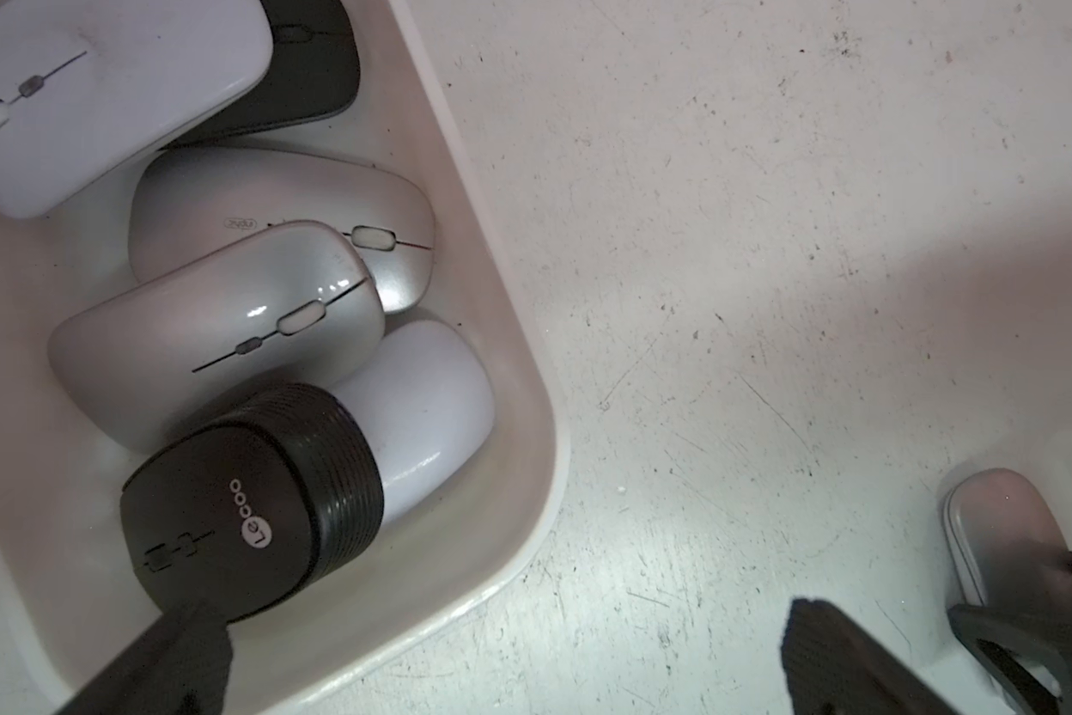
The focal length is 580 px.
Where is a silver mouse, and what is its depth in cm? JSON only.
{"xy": [272, 310], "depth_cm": 20.3}
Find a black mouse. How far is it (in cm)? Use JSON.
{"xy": [307, 88], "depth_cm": 22.4}
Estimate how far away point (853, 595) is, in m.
0.280
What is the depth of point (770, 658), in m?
0.268
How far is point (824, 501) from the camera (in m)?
0.281
